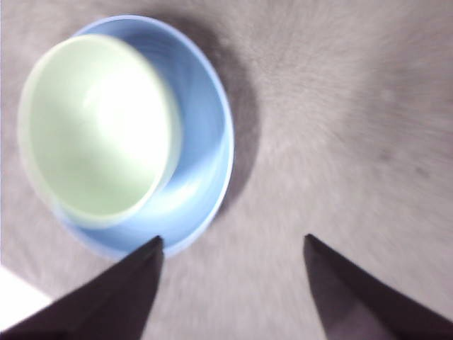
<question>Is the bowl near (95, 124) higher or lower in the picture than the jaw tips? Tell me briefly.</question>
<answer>The bowl near (95, 124) is higher in the picture.</answer>
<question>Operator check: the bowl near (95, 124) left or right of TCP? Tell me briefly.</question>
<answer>The bowl near (95, 124) is positioned to the gripper's left.</answer>
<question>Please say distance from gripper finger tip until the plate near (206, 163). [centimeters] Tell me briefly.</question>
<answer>The Euclidean distance from the gripper fingertips to the plate near (206, 163) is 13.8 centimeters.</answer>
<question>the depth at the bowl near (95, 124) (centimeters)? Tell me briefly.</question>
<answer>The range from the camera to the bowl near (95, 124) is 28.0 centimeters.</answer>
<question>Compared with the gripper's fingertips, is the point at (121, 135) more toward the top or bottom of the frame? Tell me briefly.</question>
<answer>The point at (121, 135) is nearer the top of the frame than the gripper's fingertips.</answer>
